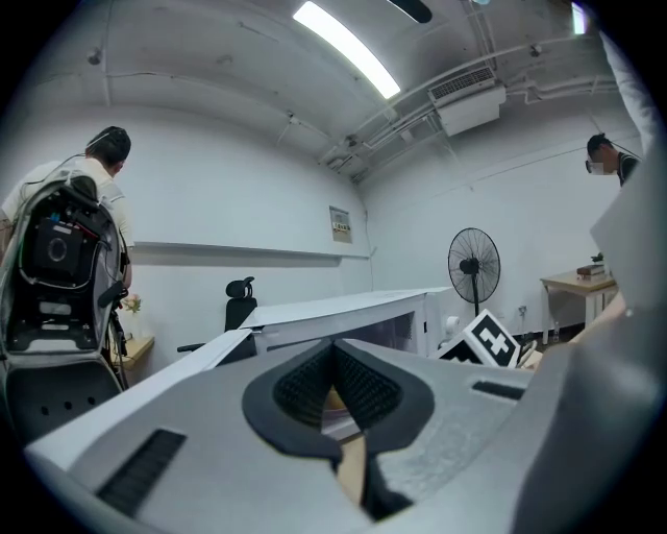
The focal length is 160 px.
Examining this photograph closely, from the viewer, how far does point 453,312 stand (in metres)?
1.79

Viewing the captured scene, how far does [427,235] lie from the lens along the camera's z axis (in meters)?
2.10

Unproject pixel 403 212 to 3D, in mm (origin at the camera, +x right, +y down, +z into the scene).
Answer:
(1159, -869, 2373)

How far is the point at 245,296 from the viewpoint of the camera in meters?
1.22

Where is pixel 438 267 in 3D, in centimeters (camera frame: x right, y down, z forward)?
(149.2, 3.3, 198.8)

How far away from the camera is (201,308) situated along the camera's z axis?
1.14 m

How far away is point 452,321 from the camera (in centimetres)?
29.0

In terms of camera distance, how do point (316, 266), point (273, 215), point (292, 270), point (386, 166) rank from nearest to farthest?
point (273, 215)
point (292, 270)
point (316, 266)
point (386, 166)

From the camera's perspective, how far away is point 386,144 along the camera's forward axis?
2253 mm

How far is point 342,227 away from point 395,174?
54.69 inches

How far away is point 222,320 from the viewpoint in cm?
124.3

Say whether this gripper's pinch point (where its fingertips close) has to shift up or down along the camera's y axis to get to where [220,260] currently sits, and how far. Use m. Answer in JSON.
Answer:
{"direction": "up", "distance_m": 0.102}

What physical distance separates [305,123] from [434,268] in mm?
2589

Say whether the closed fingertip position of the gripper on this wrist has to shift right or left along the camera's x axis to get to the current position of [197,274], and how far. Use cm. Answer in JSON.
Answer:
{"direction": "left", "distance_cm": 122.9}

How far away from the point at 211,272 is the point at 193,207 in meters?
0.62

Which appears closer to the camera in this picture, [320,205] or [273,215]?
[273,215]

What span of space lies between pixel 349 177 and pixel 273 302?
2674mm

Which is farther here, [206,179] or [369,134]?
[369,134]

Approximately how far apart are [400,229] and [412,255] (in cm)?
45.7

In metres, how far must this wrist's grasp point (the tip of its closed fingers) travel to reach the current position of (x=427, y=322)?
0.29

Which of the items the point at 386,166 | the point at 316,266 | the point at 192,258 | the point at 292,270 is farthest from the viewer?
the point at 386,166

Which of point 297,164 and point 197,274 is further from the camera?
point 297,164

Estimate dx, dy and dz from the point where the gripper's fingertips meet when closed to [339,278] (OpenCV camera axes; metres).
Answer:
(0.086, 0.155, 2.250)

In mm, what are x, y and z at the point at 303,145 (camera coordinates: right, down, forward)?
(-441, -1815, 2022)

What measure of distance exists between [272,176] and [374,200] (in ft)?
6.09

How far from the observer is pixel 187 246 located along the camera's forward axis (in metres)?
1.08

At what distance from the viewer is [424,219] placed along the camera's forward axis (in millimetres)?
2132
